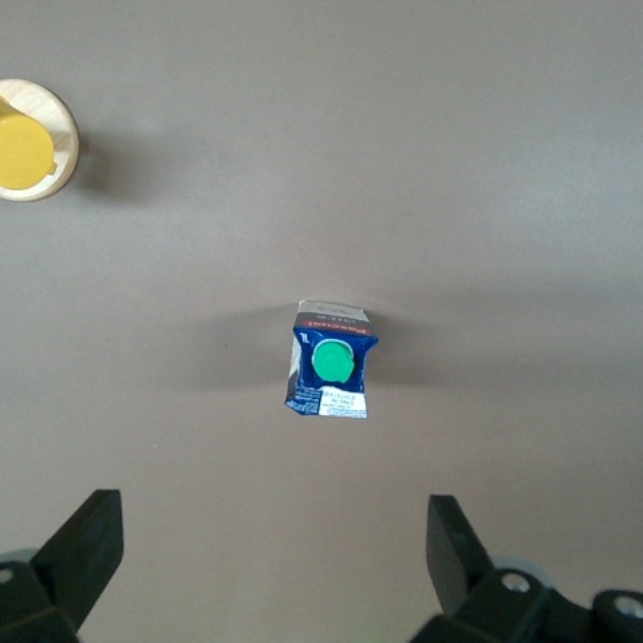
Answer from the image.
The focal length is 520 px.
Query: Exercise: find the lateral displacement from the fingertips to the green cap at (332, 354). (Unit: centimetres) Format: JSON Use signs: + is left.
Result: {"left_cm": -2.9}
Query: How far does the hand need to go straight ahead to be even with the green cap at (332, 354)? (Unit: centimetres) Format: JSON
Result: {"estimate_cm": 25.3}
